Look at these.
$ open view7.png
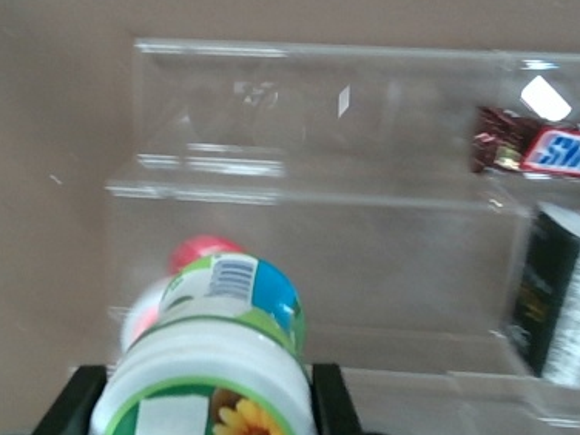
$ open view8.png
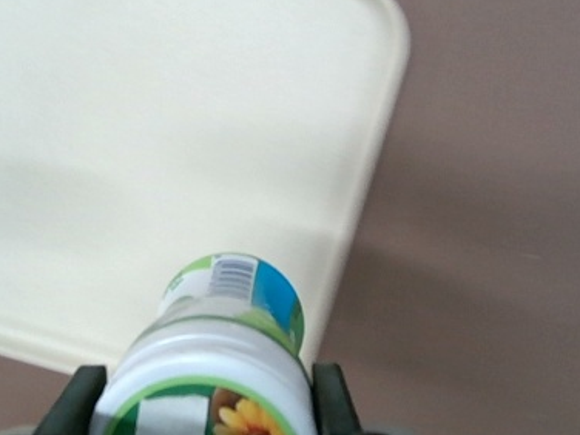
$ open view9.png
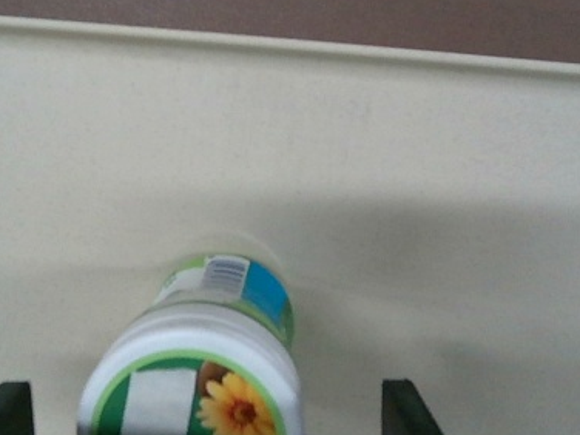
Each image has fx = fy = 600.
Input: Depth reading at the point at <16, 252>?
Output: Estimated at 222 mm.
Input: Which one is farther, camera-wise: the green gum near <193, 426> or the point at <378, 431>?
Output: The point at <378, 431> is further away.
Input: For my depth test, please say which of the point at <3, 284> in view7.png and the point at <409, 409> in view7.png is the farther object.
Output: Looks like the point at <3, 284> in view7.png.
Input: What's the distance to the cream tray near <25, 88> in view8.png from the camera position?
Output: It's about 328 mm away.
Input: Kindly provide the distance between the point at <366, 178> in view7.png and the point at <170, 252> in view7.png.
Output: Just about 151 mm.
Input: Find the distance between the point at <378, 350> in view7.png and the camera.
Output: Roughly 348 mm.
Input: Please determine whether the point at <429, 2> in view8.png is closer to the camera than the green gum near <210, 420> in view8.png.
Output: no
